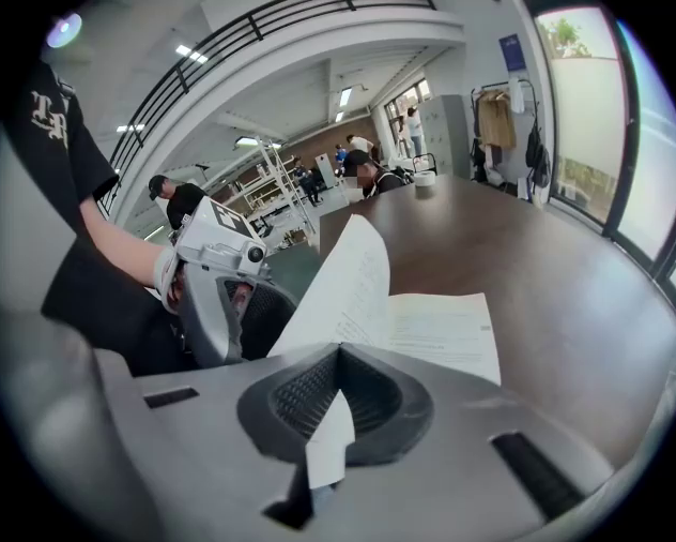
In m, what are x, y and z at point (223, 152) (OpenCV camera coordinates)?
(-3.319, -3.378, 3.435)

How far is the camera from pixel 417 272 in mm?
350

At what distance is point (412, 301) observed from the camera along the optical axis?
0.260 meters

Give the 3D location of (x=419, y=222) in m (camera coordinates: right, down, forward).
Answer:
(0.275, -0.163, 0.496)

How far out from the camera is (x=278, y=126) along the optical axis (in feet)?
12.401

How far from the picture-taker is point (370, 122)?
458.4 centimetres

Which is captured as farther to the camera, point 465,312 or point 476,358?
point 465,312

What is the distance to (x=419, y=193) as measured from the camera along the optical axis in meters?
0.675

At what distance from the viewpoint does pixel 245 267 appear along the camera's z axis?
15.4cm

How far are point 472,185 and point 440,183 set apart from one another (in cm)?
16.4

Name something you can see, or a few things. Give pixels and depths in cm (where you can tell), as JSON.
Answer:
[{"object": "white page", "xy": [347, 286]}, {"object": "flat pages", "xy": [443, 330], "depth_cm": 20.6}]

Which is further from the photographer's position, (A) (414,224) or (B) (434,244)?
(A) (414,224)

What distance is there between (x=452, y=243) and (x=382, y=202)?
450 mm

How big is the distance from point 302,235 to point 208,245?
111.02 inches

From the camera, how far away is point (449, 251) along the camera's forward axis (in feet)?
1.170

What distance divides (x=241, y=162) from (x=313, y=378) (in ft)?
9.537

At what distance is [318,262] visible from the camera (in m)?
2.051

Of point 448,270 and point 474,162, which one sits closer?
point 448,270
